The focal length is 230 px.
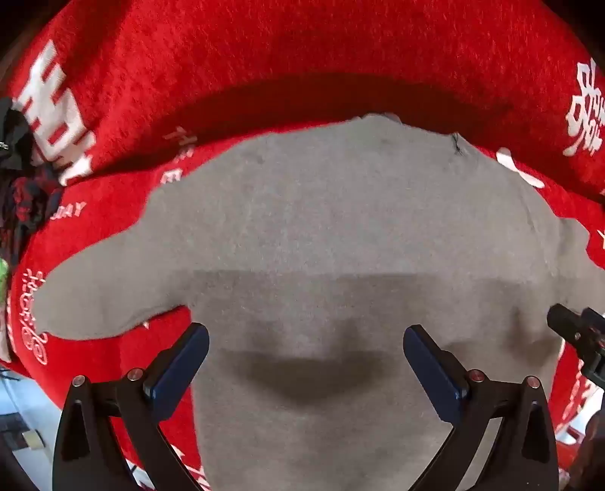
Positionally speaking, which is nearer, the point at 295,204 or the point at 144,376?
the point at 144,376

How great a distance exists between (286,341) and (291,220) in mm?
68

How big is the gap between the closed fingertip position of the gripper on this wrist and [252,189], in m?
0.084

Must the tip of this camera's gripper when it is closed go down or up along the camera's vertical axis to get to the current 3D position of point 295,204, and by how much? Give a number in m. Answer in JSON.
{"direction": "up", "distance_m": 0.066}

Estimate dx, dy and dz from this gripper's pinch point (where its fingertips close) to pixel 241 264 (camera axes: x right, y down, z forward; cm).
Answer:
(-3.6, -3.1, 0.1)

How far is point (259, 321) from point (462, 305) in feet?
0.395

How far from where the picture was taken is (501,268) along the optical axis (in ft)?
0.391

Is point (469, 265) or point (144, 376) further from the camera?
point (469, 265)

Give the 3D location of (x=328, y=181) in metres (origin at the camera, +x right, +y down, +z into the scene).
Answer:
(0.015, -0.046, 0.137)

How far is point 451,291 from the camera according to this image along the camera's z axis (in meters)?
0.119

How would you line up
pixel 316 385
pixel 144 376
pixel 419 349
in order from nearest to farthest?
pixel 144 376 < pixel 419 349 < pixel 316 385

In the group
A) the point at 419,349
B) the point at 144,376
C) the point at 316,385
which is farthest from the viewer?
the point at 316,385

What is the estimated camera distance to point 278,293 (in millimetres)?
126

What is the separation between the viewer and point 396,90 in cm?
15.8

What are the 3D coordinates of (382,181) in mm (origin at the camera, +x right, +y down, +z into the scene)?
(49, -48, 136)

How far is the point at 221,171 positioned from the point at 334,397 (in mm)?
155

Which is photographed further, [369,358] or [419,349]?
[369,358]

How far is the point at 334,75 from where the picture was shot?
153mm

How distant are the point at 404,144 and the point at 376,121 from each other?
2.8 cm

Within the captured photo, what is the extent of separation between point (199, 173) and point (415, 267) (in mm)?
152

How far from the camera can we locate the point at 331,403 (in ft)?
0.360

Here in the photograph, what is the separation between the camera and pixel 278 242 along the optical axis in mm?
133

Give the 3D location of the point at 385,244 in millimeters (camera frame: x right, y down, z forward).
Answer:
(47, -7, 128)

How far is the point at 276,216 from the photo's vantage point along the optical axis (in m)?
0.135

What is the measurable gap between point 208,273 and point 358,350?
0.096m

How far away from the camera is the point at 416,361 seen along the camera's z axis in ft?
0.283

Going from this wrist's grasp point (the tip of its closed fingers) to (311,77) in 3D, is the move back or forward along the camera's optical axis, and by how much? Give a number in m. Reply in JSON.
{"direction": "forward", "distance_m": 0.027}
